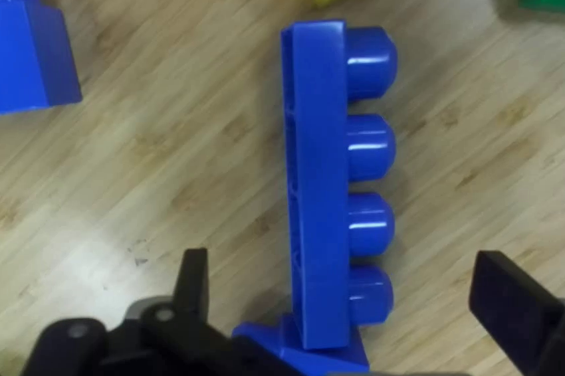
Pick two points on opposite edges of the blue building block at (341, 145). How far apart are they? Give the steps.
Physical size ~ 11.8 cm
Edges: (338, 21), (348, 343)
Size in pixels = sqrt((348 - 338)**2 + (343 - 21)**2) = 322 px
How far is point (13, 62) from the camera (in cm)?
17.1
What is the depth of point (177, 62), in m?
0.195
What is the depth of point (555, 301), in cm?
12.6
